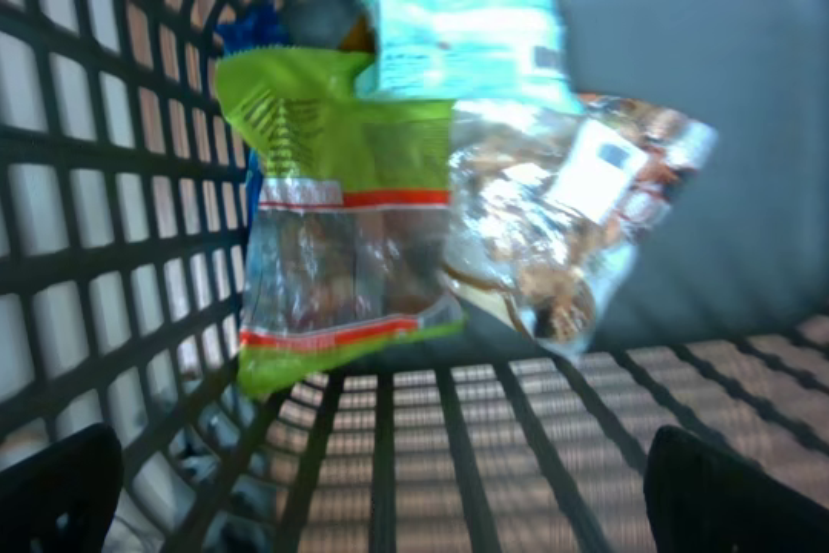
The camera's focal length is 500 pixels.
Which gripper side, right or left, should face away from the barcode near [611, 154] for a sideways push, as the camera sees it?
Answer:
left
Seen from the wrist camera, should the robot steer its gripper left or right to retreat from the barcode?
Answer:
left
